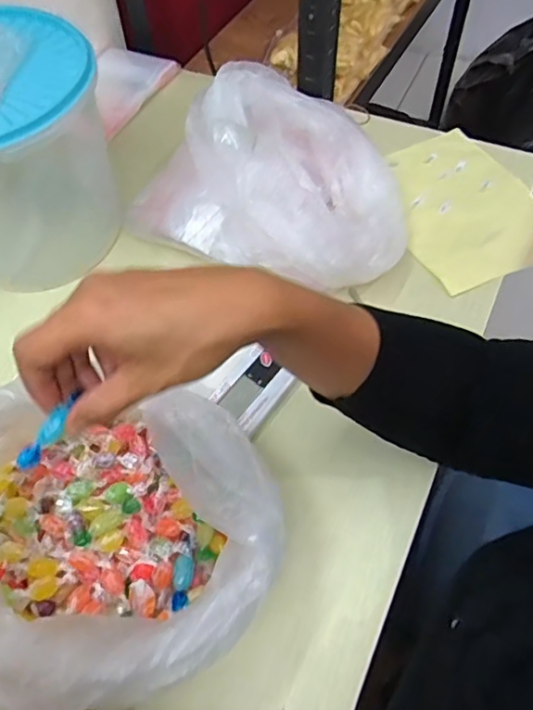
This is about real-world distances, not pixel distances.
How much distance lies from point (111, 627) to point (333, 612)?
16.4 cm

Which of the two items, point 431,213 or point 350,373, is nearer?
point 350,373

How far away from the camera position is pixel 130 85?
70.2 cm

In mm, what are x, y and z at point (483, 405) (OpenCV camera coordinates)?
(149, 34, 394)

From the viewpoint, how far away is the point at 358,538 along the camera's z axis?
17.14 inches

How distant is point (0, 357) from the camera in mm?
549

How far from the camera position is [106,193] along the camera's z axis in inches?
22.37

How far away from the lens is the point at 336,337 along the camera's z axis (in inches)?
12.49

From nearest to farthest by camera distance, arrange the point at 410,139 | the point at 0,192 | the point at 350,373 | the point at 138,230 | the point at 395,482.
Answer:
the point at 350,373, the point at 395,482, the point at 0,192, the point at 138,230, the point at 410,139

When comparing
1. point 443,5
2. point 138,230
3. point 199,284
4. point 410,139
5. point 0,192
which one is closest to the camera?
point 199,284

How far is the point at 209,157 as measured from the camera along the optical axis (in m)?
0.54

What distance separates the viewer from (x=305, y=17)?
0.65 m

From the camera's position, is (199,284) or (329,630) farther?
(329,630)

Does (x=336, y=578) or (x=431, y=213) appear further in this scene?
(x=431, y=213)

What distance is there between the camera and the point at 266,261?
530mm

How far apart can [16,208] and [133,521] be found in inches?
13.16

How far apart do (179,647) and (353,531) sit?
0.17 meters

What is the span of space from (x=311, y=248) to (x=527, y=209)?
0.884ft

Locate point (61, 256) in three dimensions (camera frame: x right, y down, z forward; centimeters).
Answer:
(-21.7, -10.5, 57.9)

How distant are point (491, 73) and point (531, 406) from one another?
1.41 metres

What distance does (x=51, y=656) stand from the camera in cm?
30.3

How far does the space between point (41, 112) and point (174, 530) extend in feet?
1.13

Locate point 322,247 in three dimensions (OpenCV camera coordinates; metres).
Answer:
(0.050, -0.098, 0.505)
